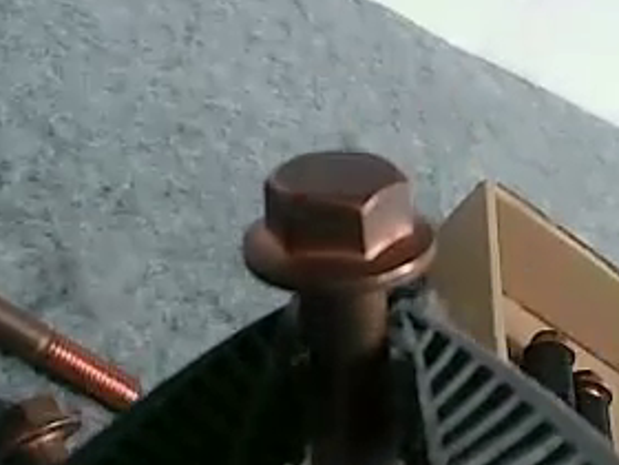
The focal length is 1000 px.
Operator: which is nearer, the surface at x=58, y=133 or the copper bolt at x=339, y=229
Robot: The copper bolt at x=339, y=229.
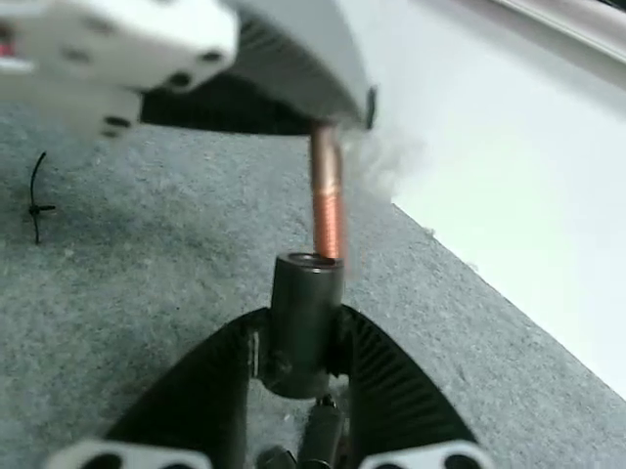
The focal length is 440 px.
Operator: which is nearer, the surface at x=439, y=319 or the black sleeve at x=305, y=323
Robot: The black sleeve at x=305, y=323.
